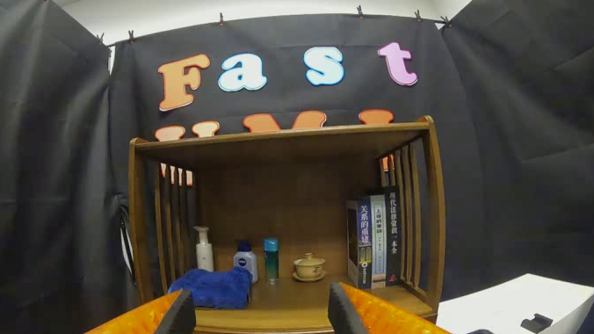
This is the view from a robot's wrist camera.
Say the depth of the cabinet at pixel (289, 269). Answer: About 0.821 m
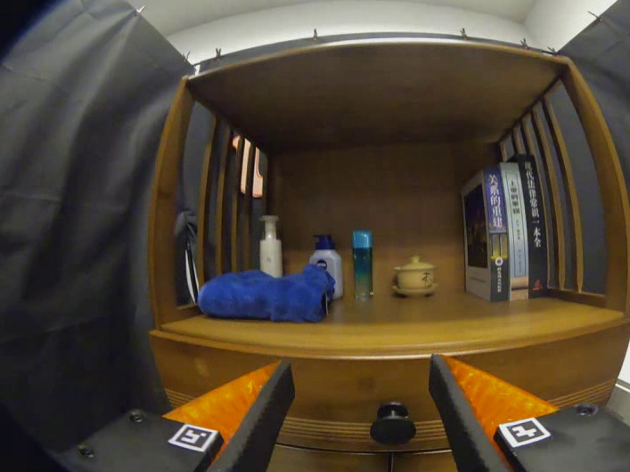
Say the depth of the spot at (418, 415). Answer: About 0.207 m
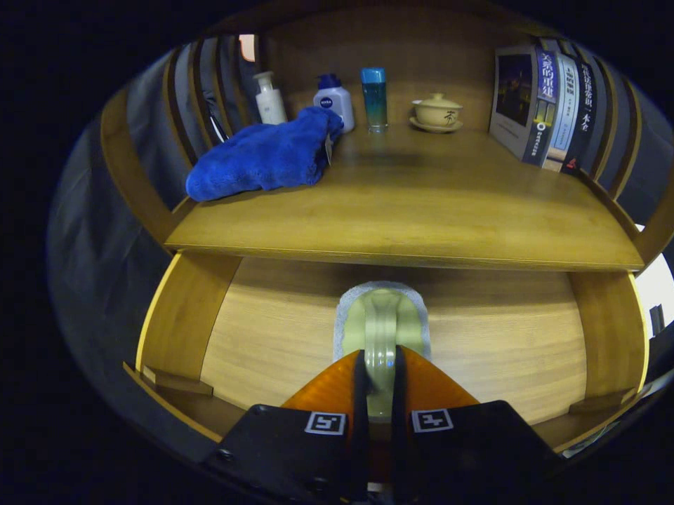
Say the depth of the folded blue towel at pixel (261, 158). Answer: About 0.211 m
